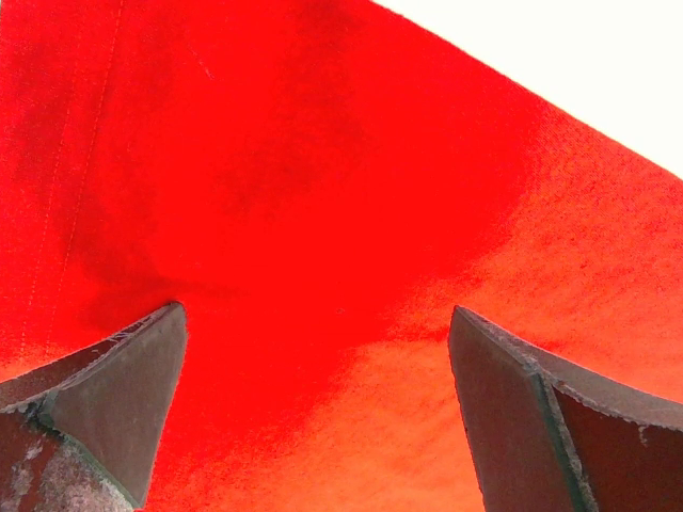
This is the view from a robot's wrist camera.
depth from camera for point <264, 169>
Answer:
Roughly 13.5cm from the viewpoint.
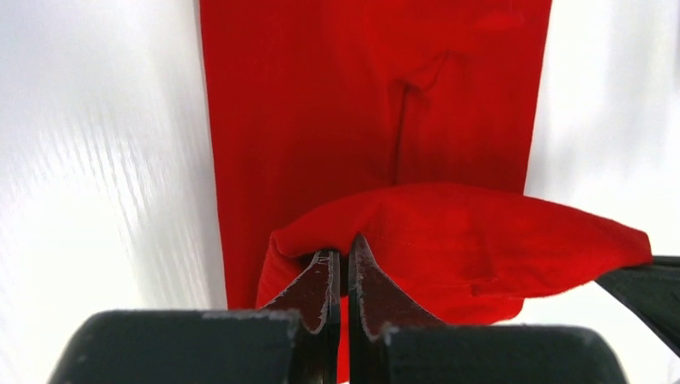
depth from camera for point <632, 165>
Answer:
Roughly 34.0cm from the viewpoint.
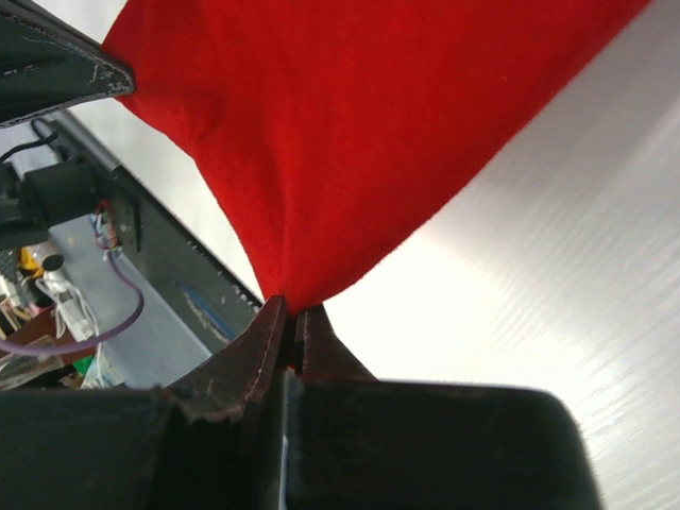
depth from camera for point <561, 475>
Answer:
Roughly 3.2cm from the viewpoint.
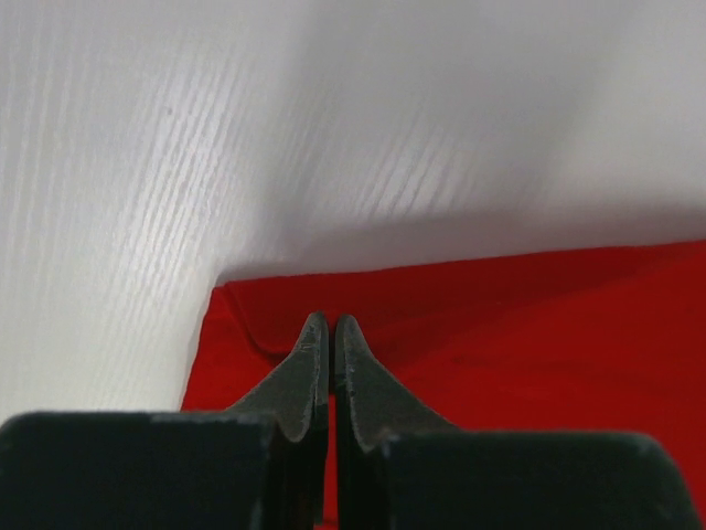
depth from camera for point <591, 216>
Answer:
Roughly 20.2cm from the viewpoint.
